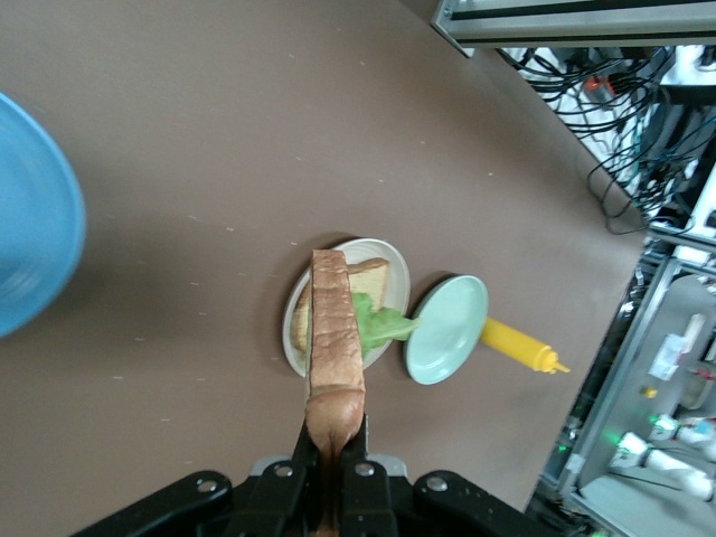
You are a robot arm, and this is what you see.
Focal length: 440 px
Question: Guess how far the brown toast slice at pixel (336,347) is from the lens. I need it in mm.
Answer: That's 151 millimetres.

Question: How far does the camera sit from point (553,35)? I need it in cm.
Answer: Maybe 43.5 centimetres.

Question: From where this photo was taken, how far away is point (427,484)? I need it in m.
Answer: I'd estimate 0.109 metres.

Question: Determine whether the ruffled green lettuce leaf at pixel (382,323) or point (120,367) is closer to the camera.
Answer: Point (120,367), by the look of it.

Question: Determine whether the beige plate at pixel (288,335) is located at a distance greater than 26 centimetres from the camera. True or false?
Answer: true

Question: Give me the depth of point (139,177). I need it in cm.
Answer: Around 35.8 centimetres.

